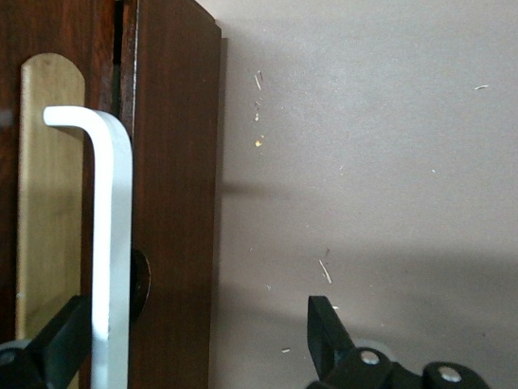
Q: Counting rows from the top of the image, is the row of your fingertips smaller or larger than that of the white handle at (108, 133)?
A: The row number is larger for the fingertips.
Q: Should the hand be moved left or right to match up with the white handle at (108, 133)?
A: Confirmed: left.
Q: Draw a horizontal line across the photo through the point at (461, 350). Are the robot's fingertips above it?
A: Yes.
